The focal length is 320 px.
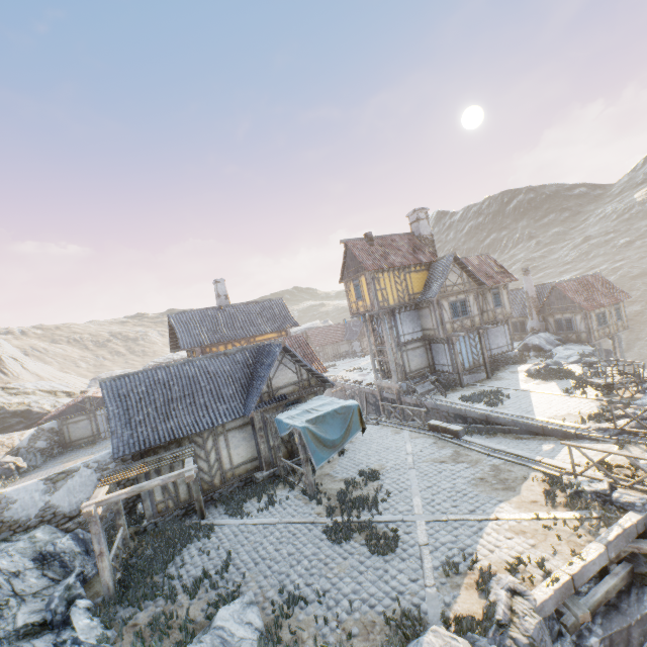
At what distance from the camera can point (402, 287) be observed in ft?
82.7

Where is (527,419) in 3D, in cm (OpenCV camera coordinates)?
(1026, 481, 1630)

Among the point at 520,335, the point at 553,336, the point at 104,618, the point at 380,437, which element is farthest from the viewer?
the point at 520,335

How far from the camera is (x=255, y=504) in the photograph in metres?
13.6

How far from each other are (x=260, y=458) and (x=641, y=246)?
90099mm

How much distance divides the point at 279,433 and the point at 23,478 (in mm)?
23441

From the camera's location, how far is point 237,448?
609 inches

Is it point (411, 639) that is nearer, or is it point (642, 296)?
point (411, 639)

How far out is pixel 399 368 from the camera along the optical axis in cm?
2548

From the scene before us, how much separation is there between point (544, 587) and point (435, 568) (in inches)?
96.0

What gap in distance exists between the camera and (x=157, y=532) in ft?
42.3

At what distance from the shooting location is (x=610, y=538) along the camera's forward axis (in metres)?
8.30

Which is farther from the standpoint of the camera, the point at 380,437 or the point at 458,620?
the point at 380,437

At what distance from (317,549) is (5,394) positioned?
47.4m

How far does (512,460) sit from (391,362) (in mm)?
12828

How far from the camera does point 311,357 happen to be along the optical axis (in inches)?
955

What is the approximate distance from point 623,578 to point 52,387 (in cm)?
5667

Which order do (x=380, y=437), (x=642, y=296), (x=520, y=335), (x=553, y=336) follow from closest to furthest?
(x=380, y=437) < (x=553, y=336) < (x=520, y=335) < (x=642, y=296)

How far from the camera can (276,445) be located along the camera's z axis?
15477 mm

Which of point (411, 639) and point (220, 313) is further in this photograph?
point (220, 313)

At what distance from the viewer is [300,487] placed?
14.3 meters

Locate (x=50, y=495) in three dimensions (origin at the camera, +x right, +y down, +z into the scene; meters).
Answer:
(-11.47, 7.23, 13.57)

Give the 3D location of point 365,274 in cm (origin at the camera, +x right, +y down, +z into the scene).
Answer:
(317, -370, 2441)
